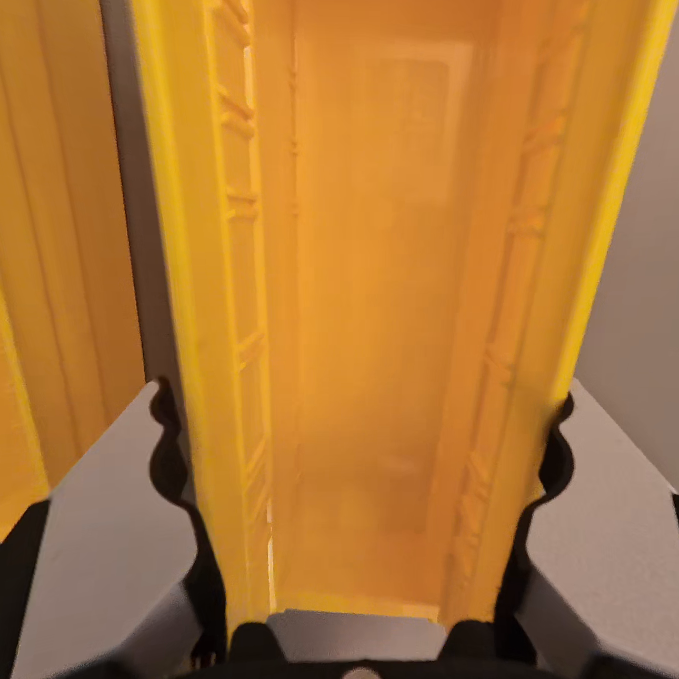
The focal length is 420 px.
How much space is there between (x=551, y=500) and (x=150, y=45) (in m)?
0.121

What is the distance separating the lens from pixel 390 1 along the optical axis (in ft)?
0.593

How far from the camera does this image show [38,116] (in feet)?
0.545

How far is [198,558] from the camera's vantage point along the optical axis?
0.222 feet

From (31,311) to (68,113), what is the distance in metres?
0.081

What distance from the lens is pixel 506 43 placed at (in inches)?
6.48

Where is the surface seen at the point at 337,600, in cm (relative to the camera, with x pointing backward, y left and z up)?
(-19.7, 0.0, -13.3)

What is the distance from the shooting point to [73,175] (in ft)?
0.611

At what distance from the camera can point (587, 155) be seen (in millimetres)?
105

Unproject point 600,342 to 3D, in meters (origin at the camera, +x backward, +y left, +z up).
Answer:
(-0.231, -0.149, -0.004)

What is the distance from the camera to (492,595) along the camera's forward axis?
5.69 inches

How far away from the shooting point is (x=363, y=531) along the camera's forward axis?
0.236 m

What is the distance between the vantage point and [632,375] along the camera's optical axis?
9.20 inches

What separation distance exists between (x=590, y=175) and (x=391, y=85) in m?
0.114

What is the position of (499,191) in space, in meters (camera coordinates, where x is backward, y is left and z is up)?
(-0.162, -0.060, 0.052)

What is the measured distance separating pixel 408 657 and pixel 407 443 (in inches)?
8.33
